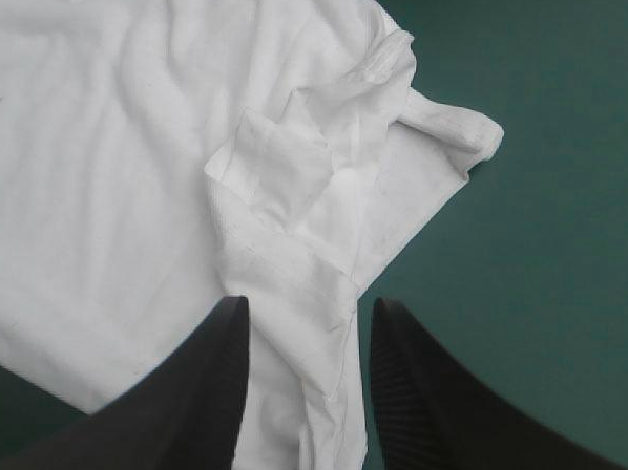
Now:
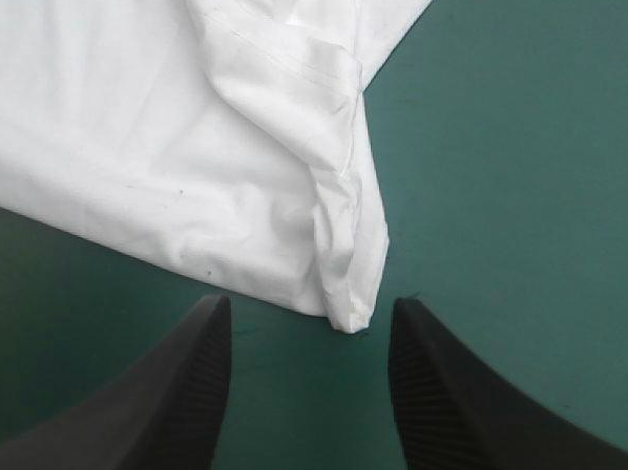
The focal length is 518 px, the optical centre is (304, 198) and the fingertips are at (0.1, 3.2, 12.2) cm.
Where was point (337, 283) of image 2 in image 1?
out of view
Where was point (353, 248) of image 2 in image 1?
out of view
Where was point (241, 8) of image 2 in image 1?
[257, 221]
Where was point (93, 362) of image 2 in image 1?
out of view
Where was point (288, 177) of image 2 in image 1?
[281, 379]
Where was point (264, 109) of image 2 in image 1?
[267, 318]
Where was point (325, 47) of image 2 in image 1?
[328, 268]
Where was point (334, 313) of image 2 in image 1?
out of view
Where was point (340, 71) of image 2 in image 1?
[339, 295]
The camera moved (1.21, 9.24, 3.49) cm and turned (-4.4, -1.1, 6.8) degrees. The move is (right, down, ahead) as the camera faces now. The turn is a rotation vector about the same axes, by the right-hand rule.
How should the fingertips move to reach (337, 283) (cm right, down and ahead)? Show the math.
Same point in image 1: out of view, so can't triangulate
Depth ≈ 23.8 cm
Right of the camera = (x - centre x) · depth / focal length = (337 - 304) · 23.8 / 518 = 1.5 cm
Down from the camera = (y - centre y) · depth / focal length = (283 - 198) · 23.8 / 518 = 3.9 cm
From the fingertips = (right, down, depth) - fingertips = (1.5, 3.9, 23.8) - (0.1, 3.2, 12.2) = (1.4, 0.7, 11.6) cm
Between the fingers? no
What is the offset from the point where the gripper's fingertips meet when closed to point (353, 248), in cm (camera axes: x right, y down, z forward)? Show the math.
Same point in image 1: out of view, so can't triangulate
Depth ≈ 23.1 cm
Right of the camera = (x - centre x) · depth / focal length = (353 - 304) · 23.1 / 518 = 2.2 cm
Down from the camera = (y - centre y) · depth / focal length = (248 - 198) · 23.1 / 518 = 2.2 cm
From the fingertips = (right, down, depth) - fingertips = (2.2, 2.2, 23.1) - (0.1, 3.2, 12.2) = (2.1, -1.0, 10.9) cm
Between the fingers? no
